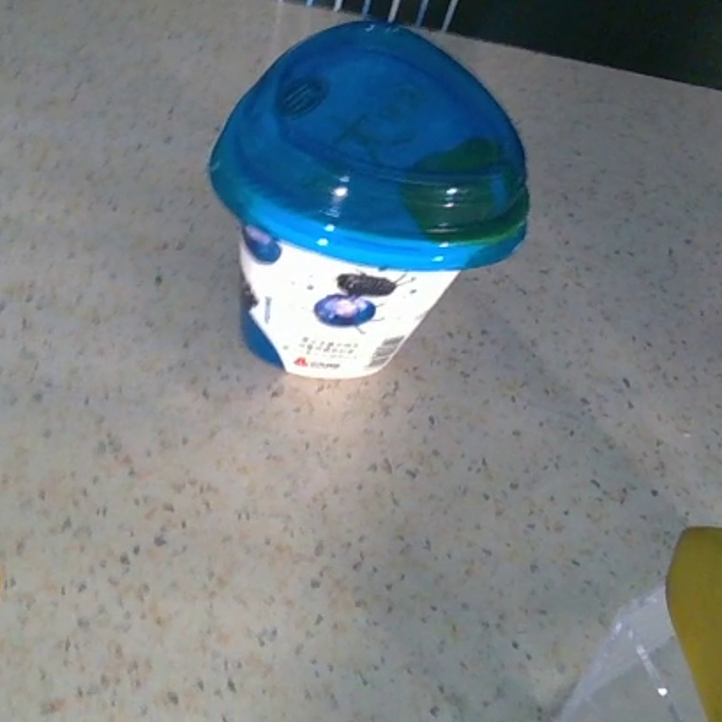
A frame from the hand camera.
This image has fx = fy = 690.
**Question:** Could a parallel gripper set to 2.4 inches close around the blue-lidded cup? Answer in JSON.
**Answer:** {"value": false}

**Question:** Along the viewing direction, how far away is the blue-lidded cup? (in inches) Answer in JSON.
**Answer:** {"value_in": 7.6}

